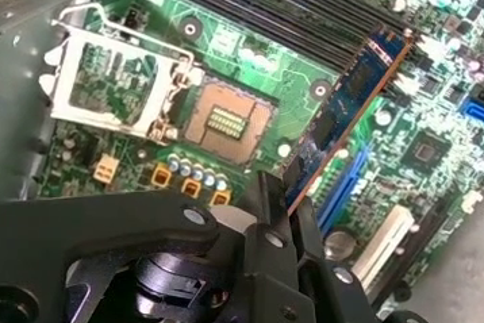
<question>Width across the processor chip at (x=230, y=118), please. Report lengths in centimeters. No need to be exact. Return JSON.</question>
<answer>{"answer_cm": 4}</answer>
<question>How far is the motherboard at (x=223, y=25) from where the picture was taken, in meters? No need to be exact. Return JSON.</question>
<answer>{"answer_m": 0.27}</answer>
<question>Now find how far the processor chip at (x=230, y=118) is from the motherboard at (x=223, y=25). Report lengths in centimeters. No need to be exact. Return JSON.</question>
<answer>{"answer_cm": 5}</answer>
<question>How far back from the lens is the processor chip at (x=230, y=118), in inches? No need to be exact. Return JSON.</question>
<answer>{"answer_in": 12}</answer>
